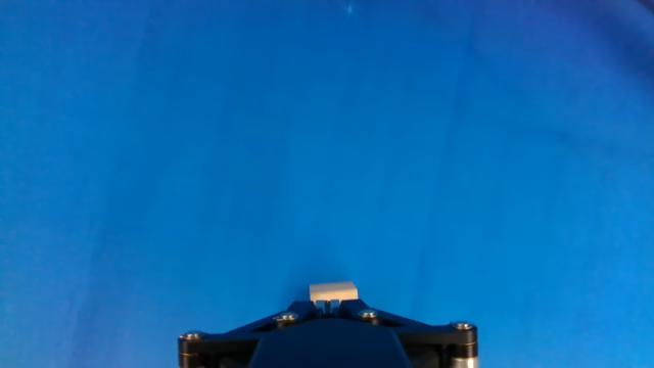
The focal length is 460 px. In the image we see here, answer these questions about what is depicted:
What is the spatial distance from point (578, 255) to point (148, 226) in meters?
0.303

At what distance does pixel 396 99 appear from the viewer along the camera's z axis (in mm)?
329

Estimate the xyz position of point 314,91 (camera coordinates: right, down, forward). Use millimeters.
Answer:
(-12, -70, 325)

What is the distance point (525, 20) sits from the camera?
33.8cm

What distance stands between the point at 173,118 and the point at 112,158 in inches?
1.91

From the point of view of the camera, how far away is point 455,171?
1.082 feet

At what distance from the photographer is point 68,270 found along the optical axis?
0.307 m

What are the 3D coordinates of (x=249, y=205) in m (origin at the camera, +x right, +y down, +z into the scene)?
(-0.056, 0.011, 0.318)

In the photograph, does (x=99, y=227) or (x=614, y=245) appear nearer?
(x=99, y=227)

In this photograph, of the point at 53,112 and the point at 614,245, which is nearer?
the point at 53,112

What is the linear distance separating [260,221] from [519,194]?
0.610 feet

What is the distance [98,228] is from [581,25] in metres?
0.372

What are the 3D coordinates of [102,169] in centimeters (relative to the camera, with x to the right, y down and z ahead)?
(-15.4, -1.4, 31.2)

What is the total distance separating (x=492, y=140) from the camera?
33.2cm

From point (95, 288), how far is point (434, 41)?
0.289m

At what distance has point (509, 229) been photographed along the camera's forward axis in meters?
0.331

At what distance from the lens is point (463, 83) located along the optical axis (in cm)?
33.3

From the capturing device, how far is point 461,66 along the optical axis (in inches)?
13.11

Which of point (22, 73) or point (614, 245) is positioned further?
point (614, 245)

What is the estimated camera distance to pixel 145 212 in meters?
0.313

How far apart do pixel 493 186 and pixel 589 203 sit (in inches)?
2.84
